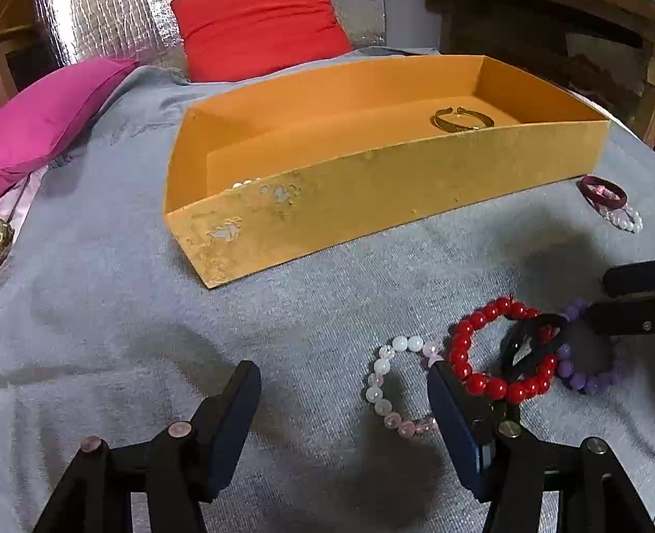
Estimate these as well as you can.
| distance camera to pixel 313,255 (inches) | 7.8 |
| shallower of pixel 393,375 and pixel 265,123 | pixel 393,375 |
| lens-to-pixel 550,136 distance (inches) | 7.0 |
| pixel 186,318 camera depth (inches) | 7.2 |
